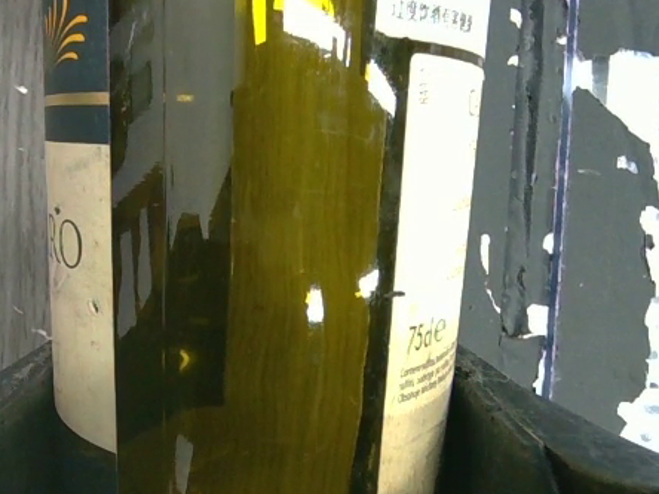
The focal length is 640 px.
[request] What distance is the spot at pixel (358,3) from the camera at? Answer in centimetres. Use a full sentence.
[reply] From where the picture was taken, the spot at pixel (358,3) is about 8.3 cm away.
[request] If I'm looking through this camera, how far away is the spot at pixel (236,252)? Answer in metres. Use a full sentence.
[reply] In camera coordinates, the spot at pixel (236,252) has a depth of 0.085 m.
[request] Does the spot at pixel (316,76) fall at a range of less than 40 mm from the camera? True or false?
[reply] false
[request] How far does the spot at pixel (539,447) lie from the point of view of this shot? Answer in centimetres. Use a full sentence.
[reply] Measured from the camera, the spot at pixel (539,447) is 8.4 cm away.
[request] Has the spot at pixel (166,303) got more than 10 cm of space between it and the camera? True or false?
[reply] false
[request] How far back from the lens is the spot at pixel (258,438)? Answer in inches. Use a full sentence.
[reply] From where the picture was taken, the spot at pixel (258,438) is about 3.5 in away.
